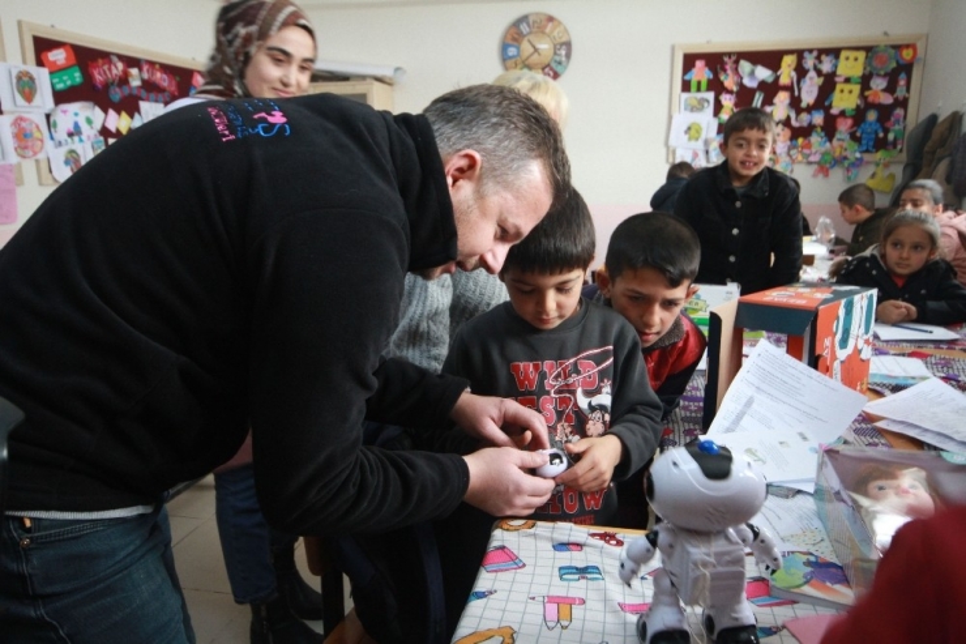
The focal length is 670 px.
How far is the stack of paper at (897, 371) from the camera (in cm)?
148.1
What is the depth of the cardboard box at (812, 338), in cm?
116.7
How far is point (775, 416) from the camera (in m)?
1.085
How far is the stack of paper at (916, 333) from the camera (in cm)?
182.4
